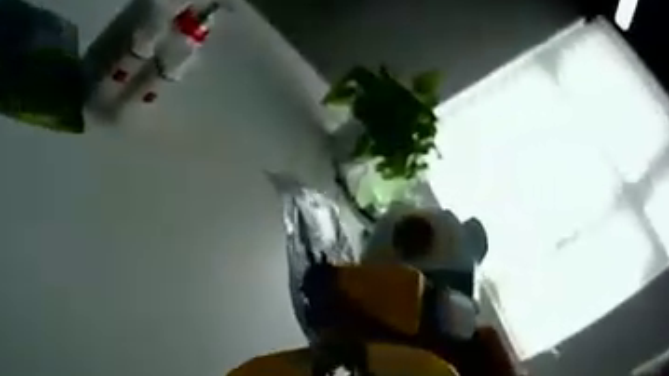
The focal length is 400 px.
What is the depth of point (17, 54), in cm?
25.7
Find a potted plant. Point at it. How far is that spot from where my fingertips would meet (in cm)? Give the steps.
Where the fingertips would meet: at (338, 316), depth: about 12.4 cm
Potted plant: at (390, 134), depth: about 117.1 cm
Ahead = object depth - fingertip depth = 117.1 - 12.4 = 104.7 cm
Right of the fingertips: about 13.3 cm
Down from the fingertips: about -13.6 cm
Straight-line distance = sqrt(ahead^2 + right^2 + down^2) = sqrt(104.7^2 + 13.3^2 + (-13.6)^2) = 106.4 cm
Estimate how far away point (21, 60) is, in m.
0.260
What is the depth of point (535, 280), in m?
2.228
